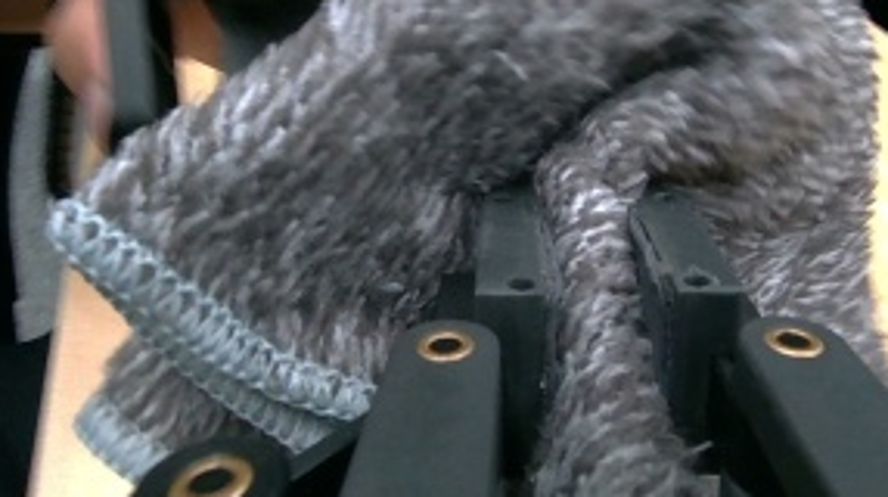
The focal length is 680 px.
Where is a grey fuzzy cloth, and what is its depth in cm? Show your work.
Position in the image: (516, 153)
Edge pixels: (54, 238), (870, 211)
Apparent size = sqrt((870 - 54)**2 + (238 - 211)**2) = 816 px
Actual size ~ 11.7 cm
Depth = focal length * actual size / apparent size = 680 * 11.7 / 816 = 9.7 cm
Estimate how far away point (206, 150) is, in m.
0.08
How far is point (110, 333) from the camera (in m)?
0.24
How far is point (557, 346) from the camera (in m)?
0.08
